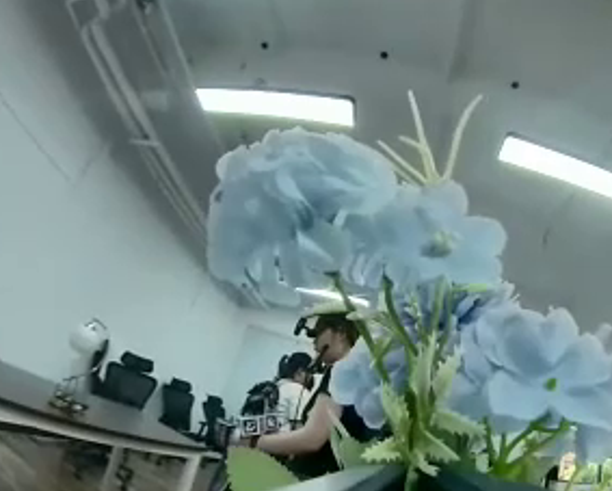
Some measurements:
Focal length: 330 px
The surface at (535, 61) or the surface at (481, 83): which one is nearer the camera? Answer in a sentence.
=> The surface at (535, 61) is nearer the lens.
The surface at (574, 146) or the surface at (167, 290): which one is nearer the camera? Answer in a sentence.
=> The surface at (574, 146) is nearer the lens.
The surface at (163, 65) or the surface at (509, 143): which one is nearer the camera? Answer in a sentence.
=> The surface at (509, 143) is nearer the lens.
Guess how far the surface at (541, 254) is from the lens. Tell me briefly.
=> Roughly 3.31 m from the viewpoint.
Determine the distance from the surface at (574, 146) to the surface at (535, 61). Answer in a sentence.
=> I get 0.86 m.
